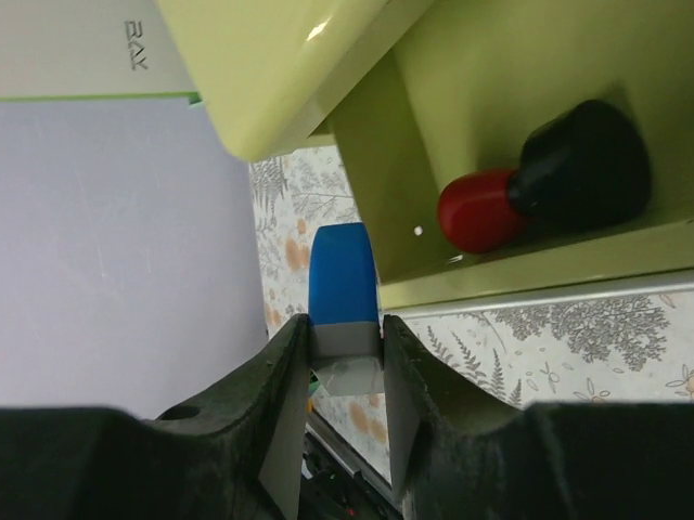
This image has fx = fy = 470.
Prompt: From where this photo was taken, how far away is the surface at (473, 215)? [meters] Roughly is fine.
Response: Approx. 0.19 meters

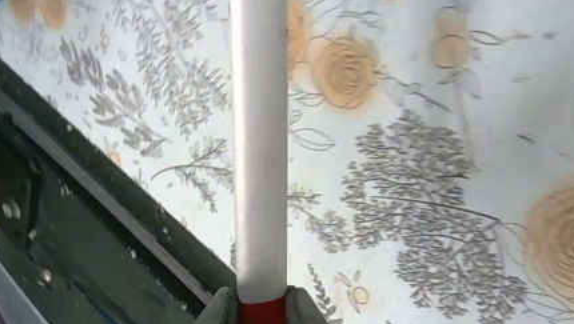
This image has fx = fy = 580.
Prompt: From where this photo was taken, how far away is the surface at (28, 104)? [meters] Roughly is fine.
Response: Approx. 0.40 meters

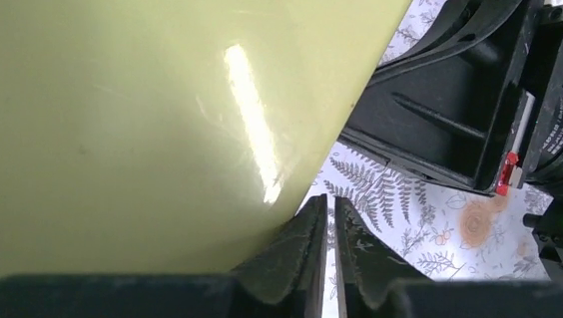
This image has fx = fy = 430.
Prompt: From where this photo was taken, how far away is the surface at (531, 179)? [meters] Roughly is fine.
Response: Approx. 0.23 meters

